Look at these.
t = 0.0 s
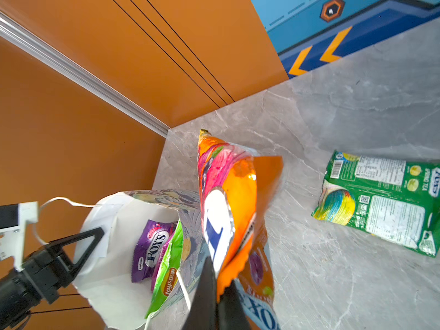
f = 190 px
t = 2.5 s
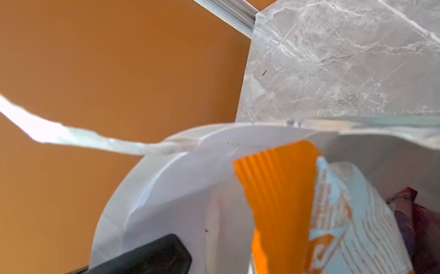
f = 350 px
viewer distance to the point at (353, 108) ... 0.46 metres
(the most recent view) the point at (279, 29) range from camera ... 0.68 metres
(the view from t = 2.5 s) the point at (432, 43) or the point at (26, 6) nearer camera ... The point at (432, 43)
